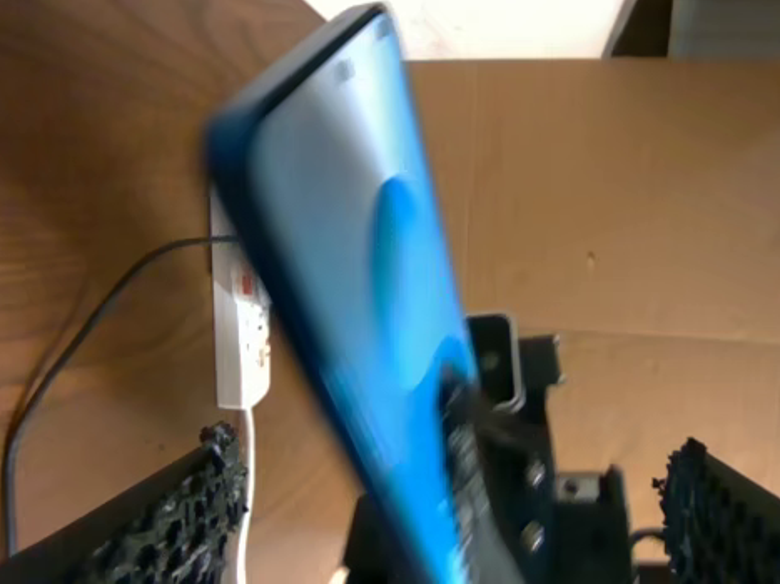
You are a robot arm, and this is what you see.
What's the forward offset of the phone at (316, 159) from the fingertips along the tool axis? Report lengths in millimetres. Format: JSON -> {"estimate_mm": 8}
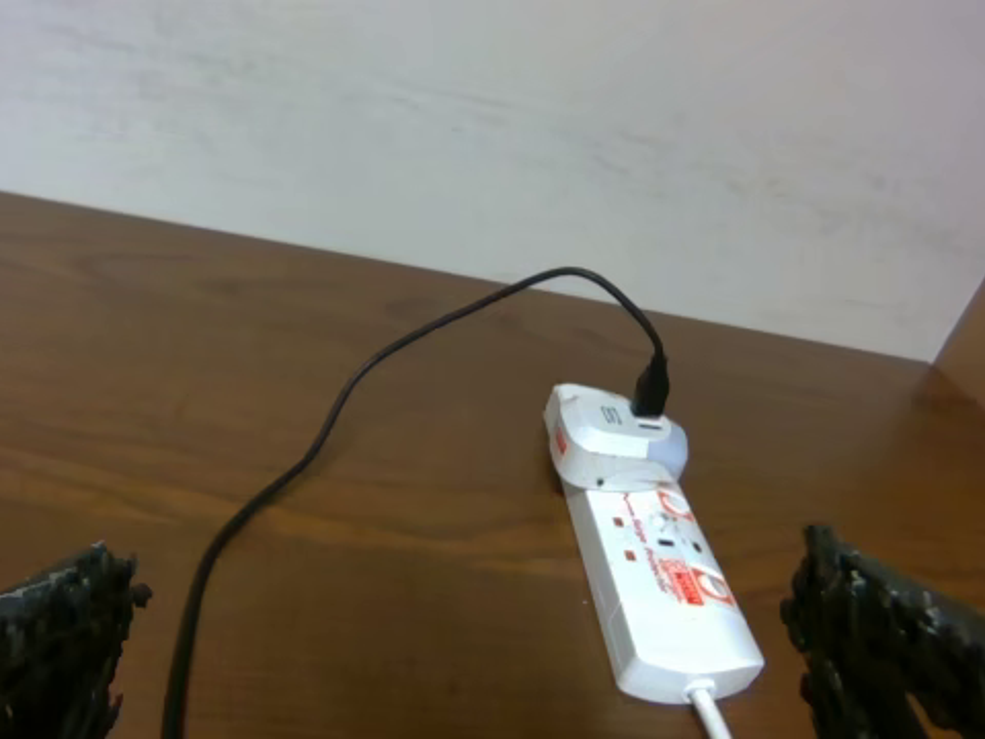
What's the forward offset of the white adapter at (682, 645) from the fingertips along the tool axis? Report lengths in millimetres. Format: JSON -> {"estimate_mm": 131}
